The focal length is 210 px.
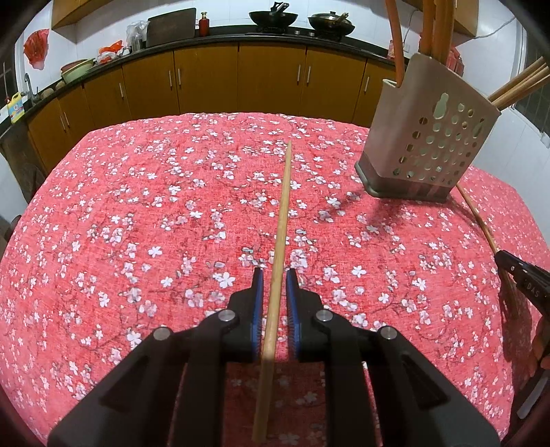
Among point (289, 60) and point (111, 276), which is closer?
point (111, 276)

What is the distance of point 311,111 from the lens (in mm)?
1199

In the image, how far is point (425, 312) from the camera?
0.118 meters

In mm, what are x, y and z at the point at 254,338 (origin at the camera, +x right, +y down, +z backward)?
(-7, 41, -68)

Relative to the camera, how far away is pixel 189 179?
0.185m

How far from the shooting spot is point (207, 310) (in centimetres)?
11.4

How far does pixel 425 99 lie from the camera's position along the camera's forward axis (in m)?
0.108

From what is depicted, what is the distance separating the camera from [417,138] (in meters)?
0.139

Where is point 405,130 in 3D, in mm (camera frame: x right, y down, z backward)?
(107, -76, -135)

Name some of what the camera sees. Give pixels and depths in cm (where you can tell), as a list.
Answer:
- wooden chopstick [279,234]
- perforated beige utensil holder [426,138]: 13.8 cm

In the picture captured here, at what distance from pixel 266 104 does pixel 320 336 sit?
1332mm

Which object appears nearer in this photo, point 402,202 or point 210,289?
point 210,289

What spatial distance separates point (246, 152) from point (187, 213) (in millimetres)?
99

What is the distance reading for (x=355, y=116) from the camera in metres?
1.220

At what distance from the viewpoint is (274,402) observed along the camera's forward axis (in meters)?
0.083

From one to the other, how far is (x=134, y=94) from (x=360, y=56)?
1426 mm

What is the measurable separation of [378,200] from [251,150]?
144mm

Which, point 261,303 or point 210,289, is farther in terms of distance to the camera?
point 210,289
